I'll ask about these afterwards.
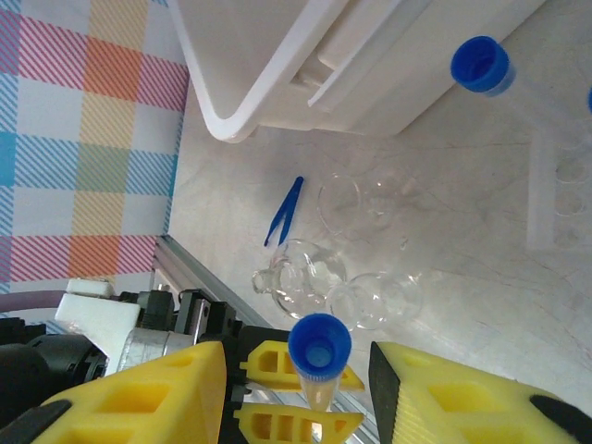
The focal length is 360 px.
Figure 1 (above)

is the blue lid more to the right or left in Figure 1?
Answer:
right
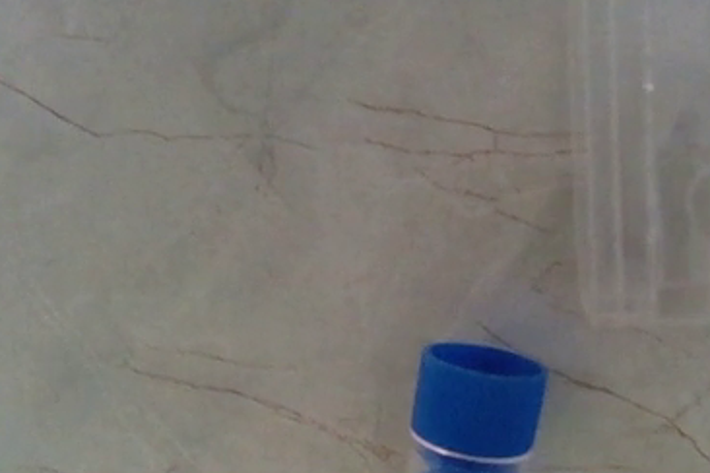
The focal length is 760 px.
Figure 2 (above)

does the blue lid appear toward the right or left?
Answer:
right
